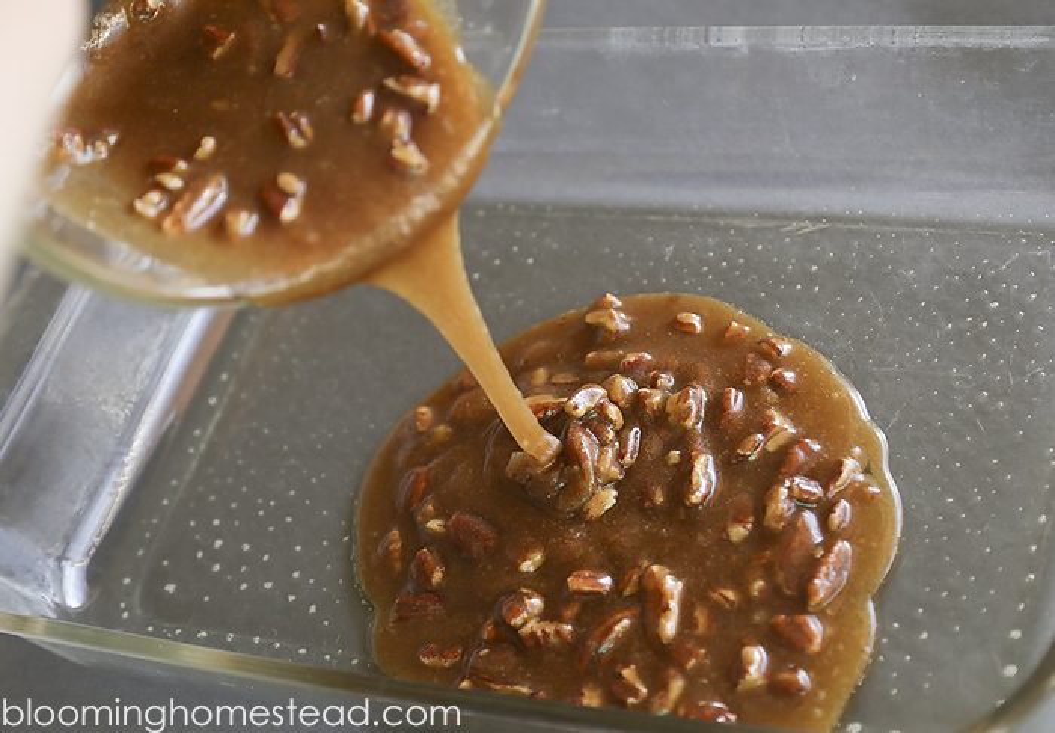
the chopped pecan piece at (798, 552) depth (from camera) = 18.2 inches.
the caramel drip at (461, 326) long side = 2.4 inches.
the chopped pecan piece at (798, 552) breadth = 0.4 inches.
the chopped pecan piece at (798, 552) length = 0.8 inches.
